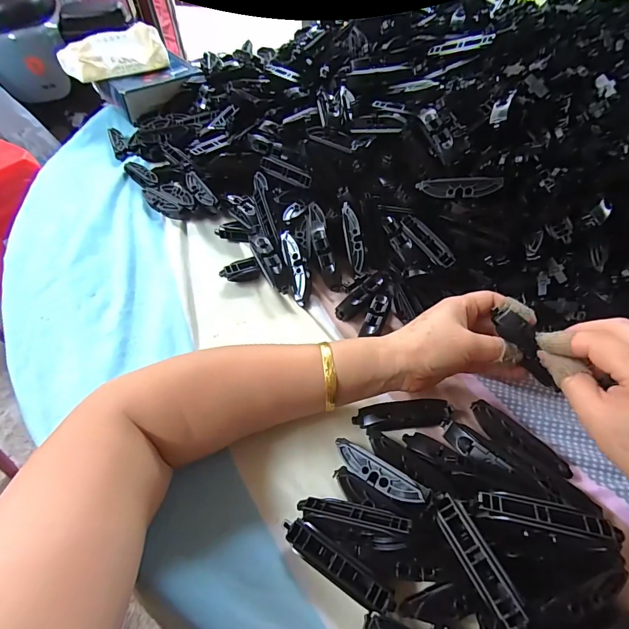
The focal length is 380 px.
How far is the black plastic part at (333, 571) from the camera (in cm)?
24.8
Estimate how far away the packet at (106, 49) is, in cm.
60.9
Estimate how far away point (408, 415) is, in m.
0.305
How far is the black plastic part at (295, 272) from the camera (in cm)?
39.5
